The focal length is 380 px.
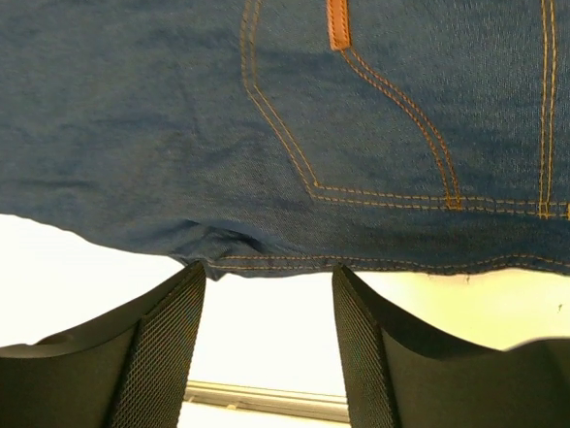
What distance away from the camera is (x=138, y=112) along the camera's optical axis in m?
0.270

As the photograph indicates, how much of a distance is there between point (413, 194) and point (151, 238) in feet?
0.651

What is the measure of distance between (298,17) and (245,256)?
148 millimetres

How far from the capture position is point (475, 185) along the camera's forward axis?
0.182m

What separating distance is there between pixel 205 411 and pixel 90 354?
37.8 centimetres

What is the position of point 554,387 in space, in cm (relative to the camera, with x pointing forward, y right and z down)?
(3.3, 2.4, 1.5)

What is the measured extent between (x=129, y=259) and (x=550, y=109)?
0.325 m

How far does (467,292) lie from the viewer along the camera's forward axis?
0.771 feet

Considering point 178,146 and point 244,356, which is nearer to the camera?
point 178,146

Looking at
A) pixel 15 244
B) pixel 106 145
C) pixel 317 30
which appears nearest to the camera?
pixel 317 30

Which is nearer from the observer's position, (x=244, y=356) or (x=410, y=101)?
(x=410, y=101)

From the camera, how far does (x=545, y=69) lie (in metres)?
0.148

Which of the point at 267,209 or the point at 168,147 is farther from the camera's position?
the point at 168,147

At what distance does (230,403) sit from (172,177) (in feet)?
0.789

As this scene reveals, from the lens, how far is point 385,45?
0.169 meters

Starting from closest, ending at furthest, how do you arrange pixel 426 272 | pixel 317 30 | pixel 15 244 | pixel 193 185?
pixel 317 30
pixel 426 272
pixel 193 185
pixel 15 244

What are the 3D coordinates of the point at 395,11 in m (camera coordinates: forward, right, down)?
(0.163, 0.047, -0.086)

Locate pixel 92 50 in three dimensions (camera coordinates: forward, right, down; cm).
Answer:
(26.6, -13.5, -11.4)

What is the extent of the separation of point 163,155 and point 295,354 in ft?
0.624

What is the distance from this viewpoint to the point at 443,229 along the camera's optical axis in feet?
0.673

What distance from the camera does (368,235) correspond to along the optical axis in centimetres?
22.6

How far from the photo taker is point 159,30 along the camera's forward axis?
0.235 m

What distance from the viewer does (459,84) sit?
16.2 cm
